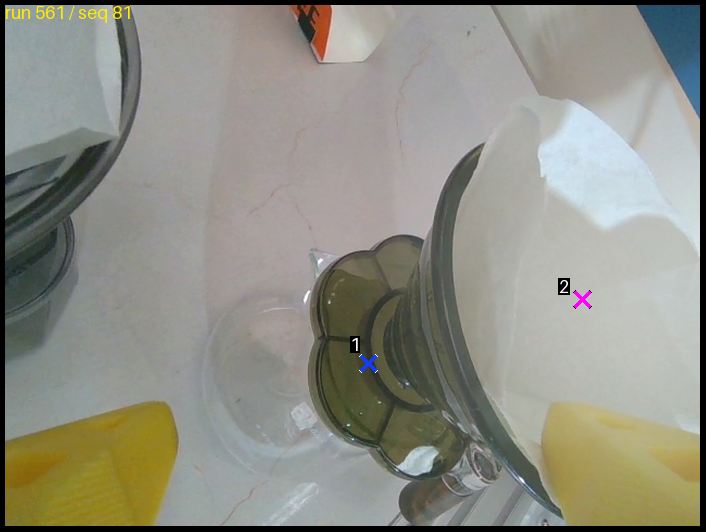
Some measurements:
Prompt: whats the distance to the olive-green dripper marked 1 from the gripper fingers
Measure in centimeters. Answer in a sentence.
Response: Distance from the claw tips to the olive-green dripper marked 1 is estimated at 6.6 centimetres.

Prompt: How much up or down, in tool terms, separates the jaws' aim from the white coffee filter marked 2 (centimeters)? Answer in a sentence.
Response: In the gripper's own frame, the white coffee filter marked 2's up/down displacement from the approach line is 0.2 centimetres up.

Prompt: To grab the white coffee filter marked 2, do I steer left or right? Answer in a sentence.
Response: Compared with the jaws, the white coffee filter marked 2 is off to the right.

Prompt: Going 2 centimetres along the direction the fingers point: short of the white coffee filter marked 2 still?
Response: Yes

